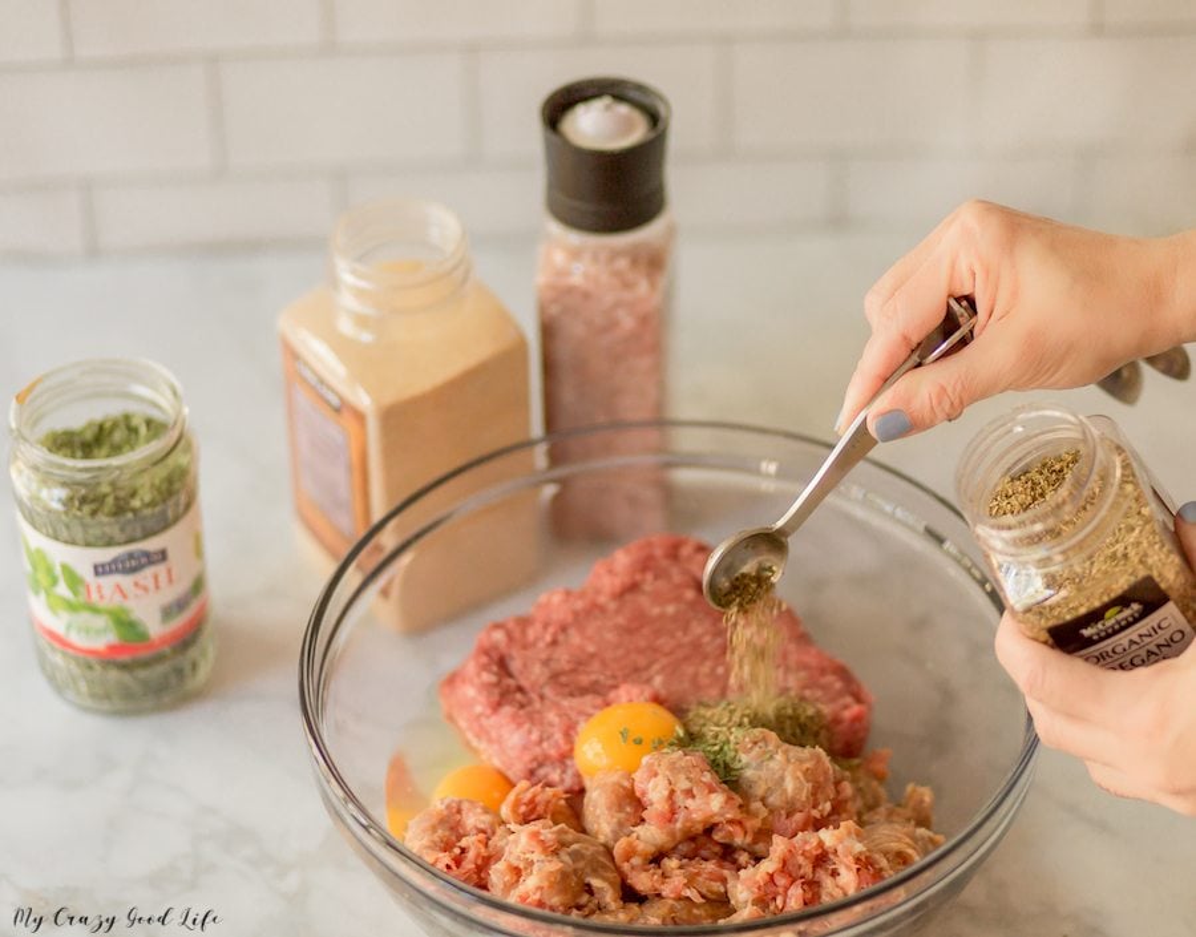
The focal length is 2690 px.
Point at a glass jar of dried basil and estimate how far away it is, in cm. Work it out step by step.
Location: (110, 534)
Endpoints: (89, 362), (134, 710)
Apparent size = sqrt((134 - 89)^2 + (710 - 362)^2) = 351 px
True size ≈ 11.0 cm
Depth = focal length * true size / apparent size = 2690 * 11.0 / 351 = 84.3 cm
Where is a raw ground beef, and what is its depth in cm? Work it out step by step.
Location: (623, 662)
Endpoints: (440, 686), (839, 662)
Apparent size = sqrt((839 - 440)^2 + (686 - 662)^2) = 400 px
True size ≈ 12.7 cm
Depth = focal length * true size / apparent size = 2690 * 12.7 / 400 = 85.4 cm
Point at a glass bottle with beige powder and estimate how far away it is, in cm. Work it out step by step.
Location: (395, 379)
Endpoints: (387, 614), (419, 204)
Apparent size = sqrt((419 - 387)^2 + (614 - 204)^2) = 411 px
True size ≈ 13.5 cm
Depth = focal length * true size / apparent size = 2690 * 13.5 / 411 = 88.4 cm
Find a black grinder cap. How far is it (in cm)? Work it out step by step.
Location: (607, 169)
Endpoints: (603, 231), (607, 79)
Apparent size = sqrt((607 - 603)^2 + (231 - 79)^2) = 152 px
True size ≈ 5.0 cm
Depth = focal length * true size / apparent size = 2690 * 5.0 / 152 = 88.5 cm
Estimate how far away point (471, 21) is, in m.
0.977
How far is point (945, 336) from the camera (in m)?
0.775
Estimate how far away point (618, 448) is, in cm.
91.7
